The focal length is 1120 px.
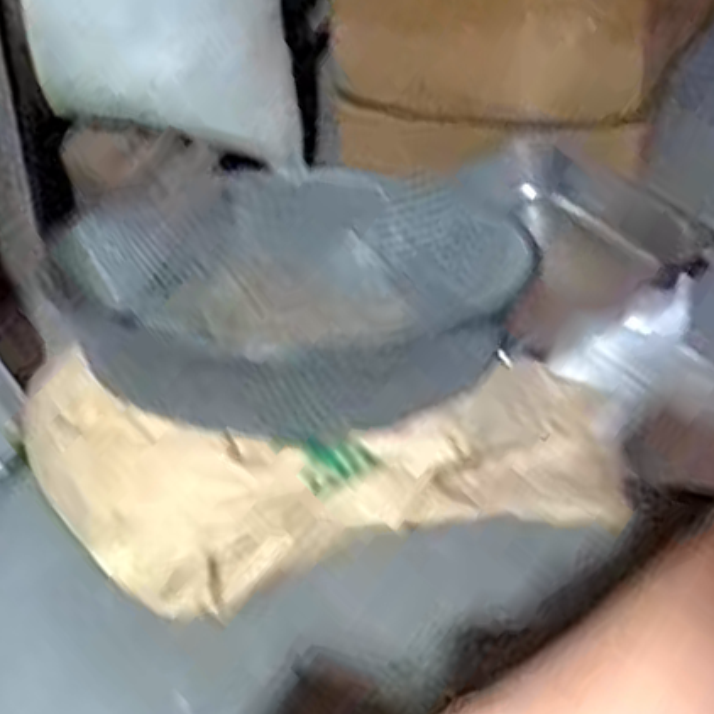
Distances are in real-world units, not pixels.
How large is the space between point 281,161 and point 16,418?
0.458 meters

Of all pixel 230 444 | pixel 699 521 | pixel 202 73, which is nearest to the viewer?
pixel 230 444

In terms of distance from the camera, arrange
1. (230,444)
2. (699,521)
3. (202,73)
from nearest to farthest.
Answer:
(230,444) < (699,521) < (202,73)

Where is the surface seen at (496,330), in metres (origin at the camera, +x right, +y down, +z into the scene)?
(0.127, -0.024, 1.016)

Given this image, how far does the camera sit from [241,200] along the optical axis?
1.335 metres

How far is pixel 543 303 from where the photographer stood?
41.89 inches

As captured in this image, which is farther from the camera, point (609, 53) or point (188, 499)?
point (609, 53)

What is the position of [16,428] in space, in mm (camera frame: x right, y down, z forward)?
(-318, 67, 1058)

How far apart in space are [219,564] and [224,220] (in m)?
0.523

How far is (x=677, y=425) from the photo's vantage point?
1060mm

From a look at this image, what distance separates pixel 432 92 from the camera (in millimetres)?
1300

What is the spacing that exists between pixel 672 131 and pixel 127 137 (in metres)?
0.606

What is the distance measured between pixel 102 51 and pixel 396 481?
24.20 inches

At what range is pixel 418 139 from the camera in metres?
1.338

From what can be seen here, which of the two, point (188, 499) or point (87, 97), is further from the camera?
point (87, 97)

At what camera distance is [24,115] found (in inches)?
45.90

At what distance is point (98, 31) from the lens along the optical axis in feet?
3.916

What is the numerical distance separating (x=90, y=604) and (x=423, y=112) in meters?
0.696

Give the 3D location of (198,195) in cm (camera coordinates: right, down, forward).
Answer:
(-18.8, -19.2, 132.3)

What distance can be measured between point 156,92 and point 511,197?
423mm

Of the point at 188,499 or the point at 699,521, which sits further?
the point at 699,521

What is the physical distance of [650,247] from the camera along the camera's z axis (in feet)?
3.887

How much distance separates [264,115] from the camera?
129.9 centimetres
